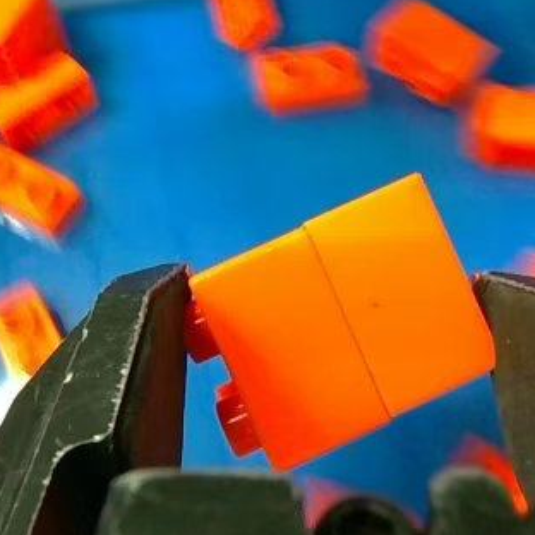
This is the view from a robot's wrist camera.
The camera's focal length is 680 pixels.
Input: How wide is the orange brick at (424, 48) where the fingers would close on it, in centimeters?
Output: Around 2.5 centimeters.
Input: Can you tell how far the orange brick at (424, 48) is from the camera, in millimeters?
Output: Around 210 millimeters.
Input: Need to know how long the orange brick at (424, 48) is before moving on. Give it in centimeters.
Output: Around 3.8 centimeters.
